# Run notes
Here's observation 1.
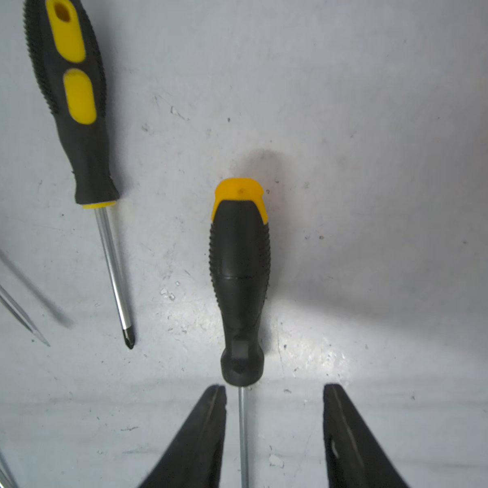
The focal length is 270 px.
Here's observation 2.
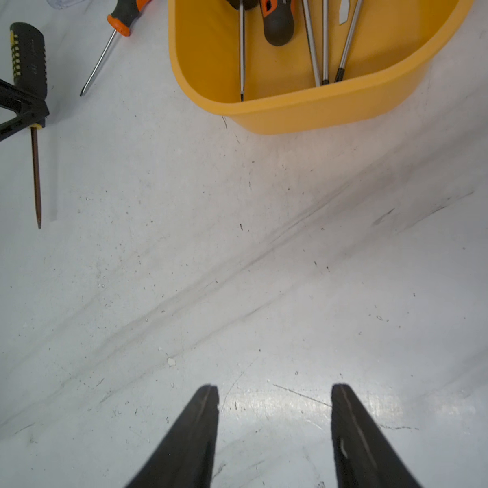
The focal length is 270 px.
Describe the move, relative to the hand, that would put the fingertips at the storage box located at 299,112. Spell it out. One centimetre right, then eight centimetres up, then eleven centimetres forward.
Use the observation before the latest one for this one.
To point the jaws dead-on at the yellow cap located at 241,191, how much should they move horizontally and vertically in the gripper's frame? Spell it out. One centimetre left, then six centimetres up.
